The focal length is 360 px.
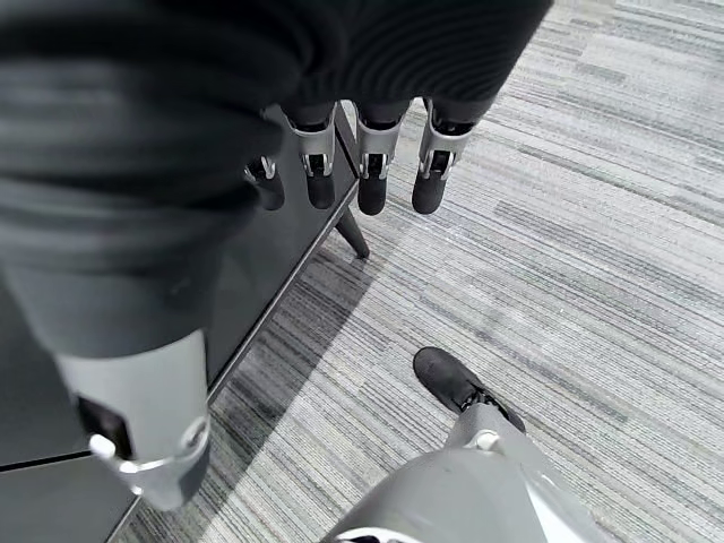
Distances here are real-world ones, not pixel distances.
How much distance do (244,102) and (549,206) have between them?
64.8 centimetres

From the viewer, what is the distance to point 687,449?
0.460 metres

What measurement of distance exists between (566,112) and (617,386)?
463mm

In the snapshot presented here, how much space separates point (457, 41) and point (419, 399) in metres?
0.558

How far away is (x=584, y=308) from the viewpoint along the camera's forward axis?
1.765 feet

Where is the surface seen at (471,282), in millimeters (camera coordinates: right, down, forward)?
(208, -10, 596)

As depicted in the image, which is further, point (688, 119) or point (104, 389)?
point (688, 119)

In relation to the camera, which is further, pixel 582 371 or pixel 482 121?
pixel 482 121

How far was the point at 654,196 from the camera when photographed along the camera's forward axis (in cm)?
55.3

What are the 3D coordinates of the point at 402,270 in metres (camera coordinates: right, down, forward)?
(0.100, -0.031, 0.636)

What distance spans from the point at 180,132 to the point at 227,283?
29.9cm

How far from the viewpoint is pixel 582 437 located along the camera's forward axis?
495 mm

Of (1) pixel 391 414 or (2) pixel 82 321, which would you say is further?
(1) pixel 391 414

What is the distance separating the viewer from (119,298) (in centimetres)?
6.2

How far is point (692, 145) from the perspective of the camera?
1.824ft

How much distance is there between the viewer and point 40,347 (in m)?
0.231

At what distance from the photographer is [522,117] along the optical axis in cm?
65.3
